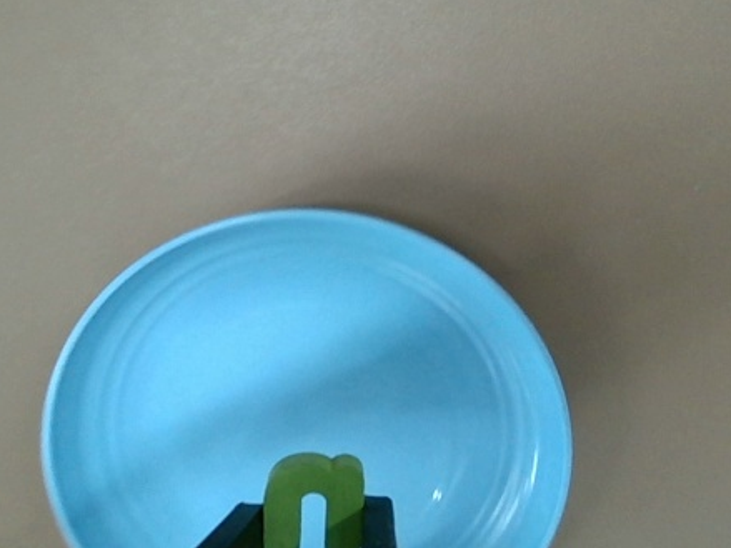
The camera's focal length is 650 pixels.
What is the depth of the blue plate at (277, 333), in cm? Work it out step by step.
Real size ≈ 18.7 cm
Edges: (48, 390), (567, 413)
Apparent size = sqrt((567 - 48)^2 + (413 - 390)^2) = 520 px
Distance from the camera = focal length * real size / apparent size = 650 * 18.7 / 520 = 23.4 cm
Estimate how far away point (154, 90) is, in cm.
23.0
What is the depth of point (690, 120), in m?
0.229
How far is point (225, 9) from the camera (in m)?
0.222
